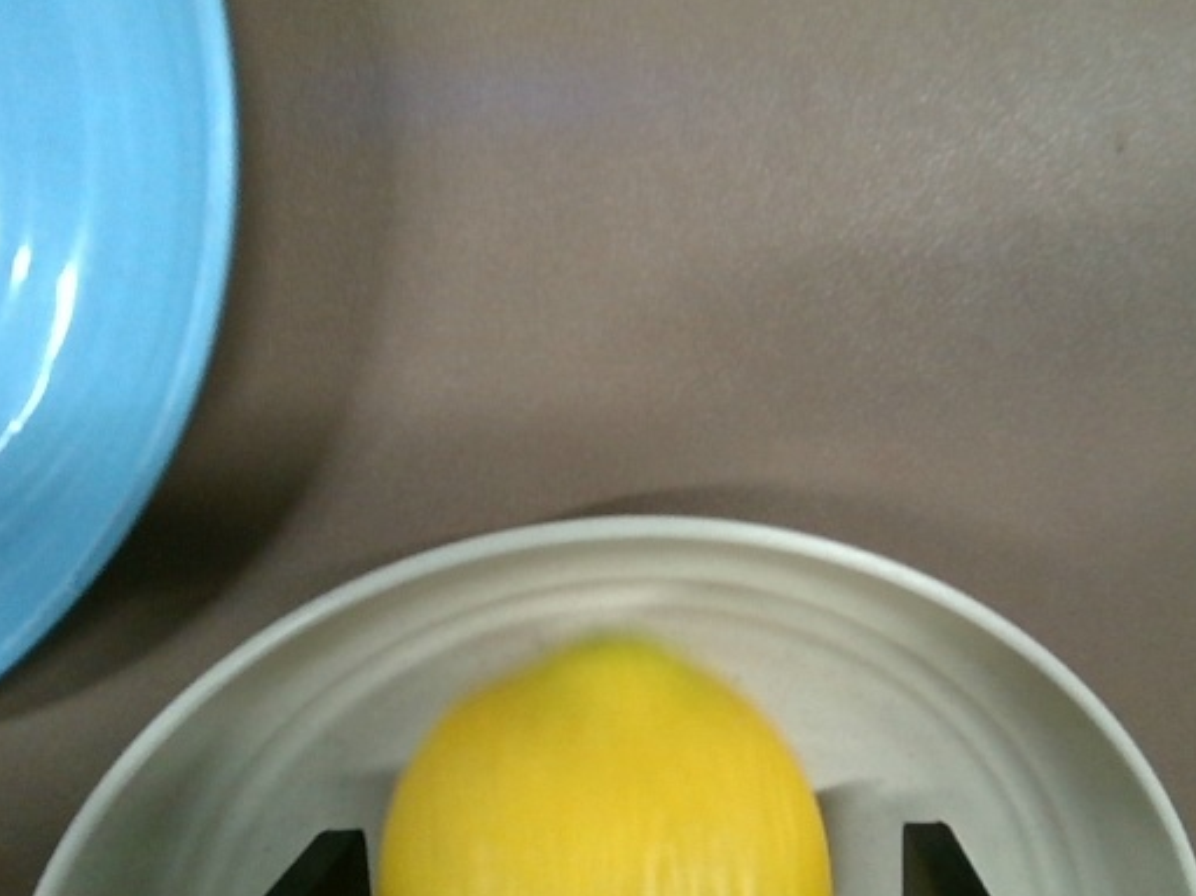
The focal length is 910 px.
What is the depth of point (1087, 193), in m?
0.15
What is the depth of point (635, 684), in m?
0.14
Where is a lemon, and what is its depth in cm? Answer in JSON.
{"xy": [607, 890], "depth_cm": 12.3}
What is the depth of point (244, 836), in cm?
15.1
